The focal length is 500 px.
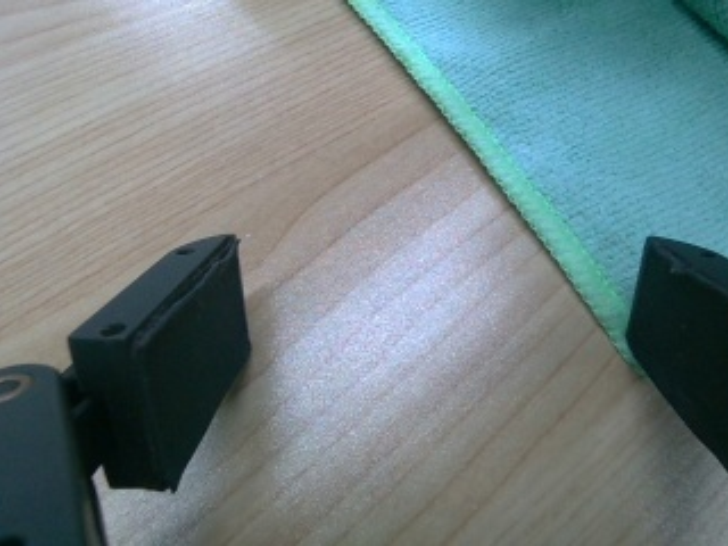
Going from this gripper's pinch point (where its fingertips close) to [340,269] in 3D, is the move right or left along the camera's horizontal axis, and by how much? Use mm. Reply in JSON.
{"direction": "left", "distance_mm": 19}

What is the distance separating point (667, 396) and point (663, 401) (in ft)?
0.069

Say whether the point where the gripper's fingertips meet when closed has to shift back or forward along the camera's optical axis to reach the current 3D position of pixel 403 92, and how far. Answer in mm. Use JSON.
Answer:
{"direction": "forward", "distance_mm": 24}

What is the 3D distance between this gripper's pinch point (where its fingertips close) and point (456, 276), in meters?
0.008

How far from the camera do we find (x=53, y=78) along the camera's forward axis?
5.43 inches

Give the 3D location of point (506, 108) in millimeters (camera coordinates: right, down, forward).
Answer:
(37, -43, 124)

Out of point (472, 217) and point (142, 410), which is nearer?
point (142, 410)

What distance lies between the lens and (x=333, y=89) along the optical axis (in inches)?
5.23

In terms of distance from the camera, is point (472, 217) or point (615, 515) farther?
point (472, 217)

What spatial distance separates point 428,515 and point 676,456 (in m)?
0.049

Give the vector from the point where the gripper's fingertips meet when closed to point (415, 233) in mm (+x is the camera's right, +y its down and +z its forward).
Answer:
(-2, -5, 6)

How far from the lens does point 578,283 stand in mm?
105

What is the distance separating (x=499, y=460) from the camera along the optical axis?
92 millimetres

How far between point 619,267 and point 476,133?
0.050m

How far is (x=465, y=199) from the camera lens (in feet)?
0.381

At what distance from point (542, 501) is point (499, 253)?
51 millimetres

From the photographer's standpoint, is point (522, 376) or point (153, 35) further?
point (153, 35)

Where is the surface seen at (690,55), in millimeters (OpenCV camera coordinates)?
(84, -56, 120)

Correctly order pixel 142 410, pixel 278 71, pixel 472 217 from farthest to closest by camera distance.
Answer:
1. pixel 278 71
2. pixel 472 217
3. pixel 142 410

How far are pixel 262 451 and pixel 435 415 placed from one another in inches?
1.32

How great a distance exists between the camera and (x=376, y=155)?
0.123 meters

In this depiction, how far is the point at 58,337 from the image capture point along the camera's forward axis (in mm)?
107

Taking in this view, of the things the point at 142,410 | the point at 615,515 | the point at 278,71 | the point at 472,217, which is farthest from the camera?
the point at 278,71

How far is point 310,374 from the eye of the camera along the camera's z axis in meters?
0.101

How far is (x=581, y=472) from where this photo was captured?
3.53 inches

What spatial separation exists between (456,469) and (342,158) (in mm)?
76

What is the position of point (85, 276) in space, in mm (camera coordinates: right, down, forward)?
(-60, 1, 112)
